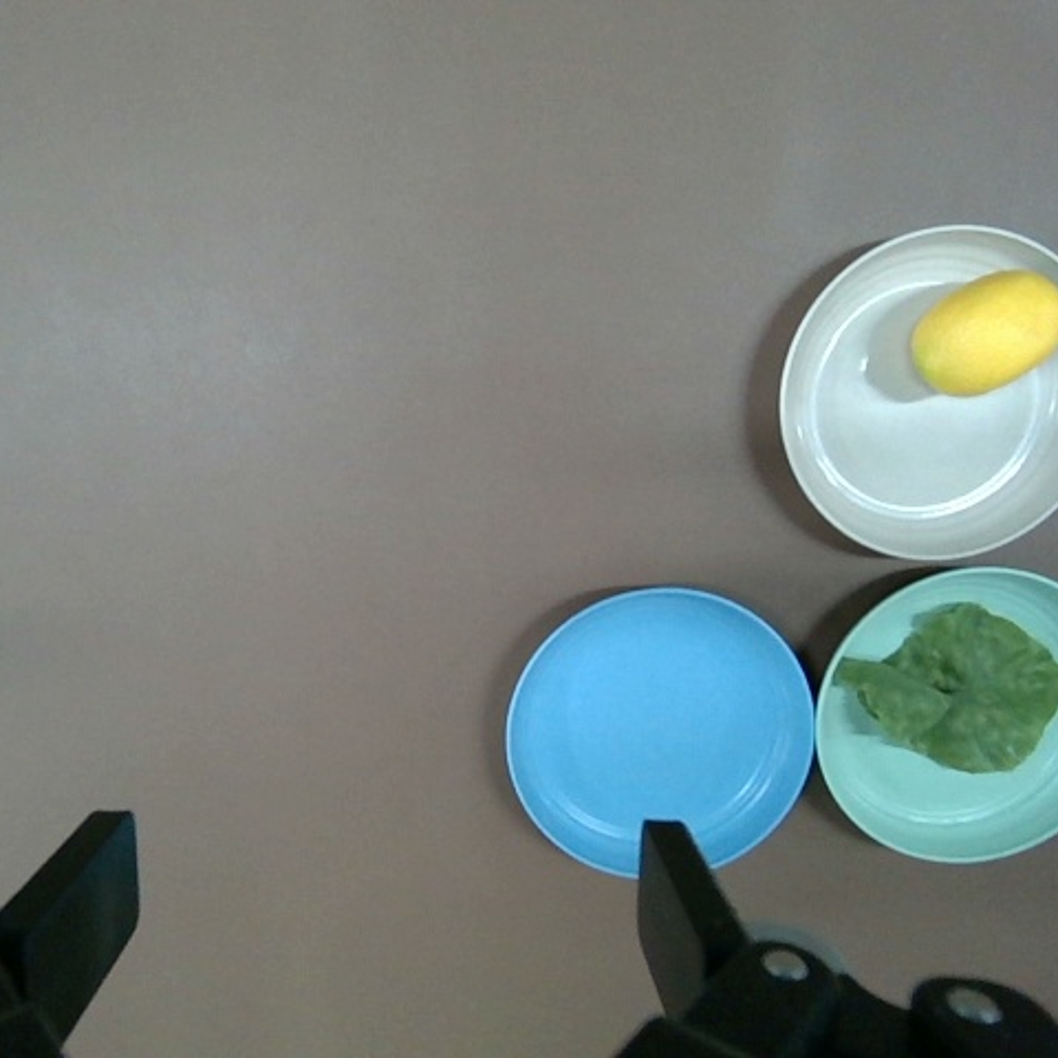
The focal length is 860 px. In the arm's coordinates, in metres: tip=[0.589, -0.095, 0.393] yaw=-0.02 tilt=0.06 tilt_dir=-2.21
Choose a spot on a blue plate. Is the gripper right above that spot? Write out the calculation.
Blue plate: at (664, 704)
Going straight down, the gripper lands at: (447, 553)
Gap right in the picture ≈ 0.141 m
Gap up in the picture ≈ -0.101 m
Picture right, in the arm's axes = (cos(yaw), sin(yaw)) = (cos(-0.02), sin(-0.02)) = (1.000, -0.020)
Picture up, in the arm's axes = (-sin(yaw), cos(yaw)) = (0.020, 1.000)
Move = gap right × picture right + gap up × picture up = 0.141 × (1.000, -0.020) + (-0.101) × (0.020, 1.000) = (0.139, -0.104) m
Target = tip + move = (0.589, -0.095) + (0.139, -0.104) = (0.728, -0.199) m
Distance to move = √(0.139² + (-0.104)²) = 0.174 m
Lined up (within 0.02 m)? 0.174 ≥ 0.02, so no
